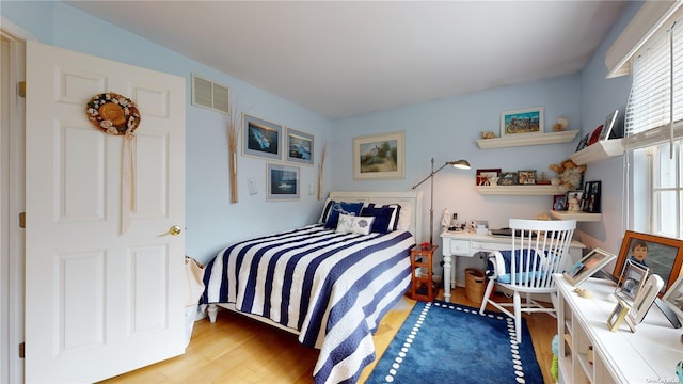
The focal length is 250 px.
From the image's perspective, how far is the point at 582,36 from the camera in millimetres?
1928

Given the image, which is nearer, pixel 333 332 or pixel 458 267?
pixel 333 332

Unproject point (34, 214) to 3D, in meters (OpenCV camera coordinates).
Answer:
(-1.74, 0.13, 1.42)

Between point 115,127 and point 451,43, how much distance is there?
2533mm

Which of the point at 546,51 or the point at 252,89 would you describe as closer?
the point at 546,51

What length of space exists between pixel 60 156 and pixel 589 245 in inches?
155

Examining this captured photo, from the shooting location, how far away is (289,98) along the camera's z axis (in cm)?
331

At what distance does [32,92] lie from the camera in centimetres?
141

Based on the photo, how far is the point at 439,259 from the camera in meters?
3.23

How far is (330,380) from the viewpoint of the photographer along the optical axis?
4.89 ft

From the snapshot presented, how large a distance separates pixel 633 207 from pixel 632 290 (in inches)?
30.6

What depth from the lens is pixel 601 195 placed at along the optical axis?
6.45ft

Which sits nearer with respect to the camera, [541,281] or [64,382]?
[64,382]

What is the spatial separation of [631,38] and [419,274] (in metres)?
2.51

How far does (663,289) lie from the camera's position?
3.32ft

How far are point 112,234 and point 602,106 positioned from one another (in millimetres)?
3692

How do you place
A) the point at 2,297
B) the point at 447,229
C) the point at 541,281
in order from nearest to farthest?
1. the point at 2,297
2. the point at 541,281
3. the point at 447,229

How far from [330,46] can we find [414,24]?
693 millimetres

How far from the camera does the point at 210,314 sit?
7.60 feet

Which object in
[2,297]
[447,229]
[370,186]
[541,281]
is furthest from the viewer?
[370,186]

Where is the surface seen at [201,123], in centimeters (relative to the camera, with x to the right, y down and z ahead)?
(-135, -66, 240)

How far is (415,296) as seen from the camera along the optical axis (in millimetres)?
2785

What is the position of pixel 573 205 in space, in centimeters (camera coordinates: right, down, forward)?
(212, 12, 229)
